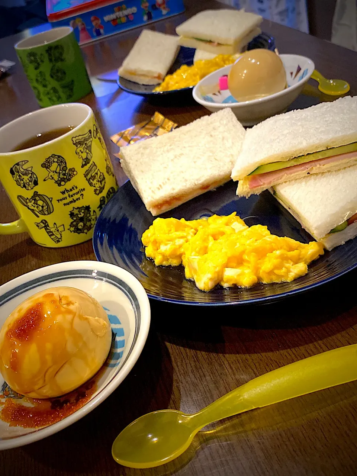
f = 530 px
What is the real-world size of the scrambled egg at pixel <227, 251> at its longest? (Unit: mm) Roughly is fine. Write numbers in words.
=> One hundred twenty-five millimetres
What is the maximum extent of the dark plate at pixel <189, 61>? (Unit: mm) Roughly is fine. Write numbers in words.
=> One hundred ninety-nine millimetres
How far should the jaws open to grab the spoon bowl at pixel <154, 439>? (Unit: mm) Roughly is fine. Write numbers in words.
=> Twenty-nine millimetres
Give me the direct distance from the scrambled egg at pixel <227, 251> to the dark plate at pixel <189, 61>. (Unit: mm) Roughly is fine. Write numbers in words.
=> Four hundred thirty-three millimetres
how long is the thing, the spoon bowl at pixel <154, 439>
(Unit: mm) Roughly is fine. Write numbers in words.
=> Forty-seven millimetres
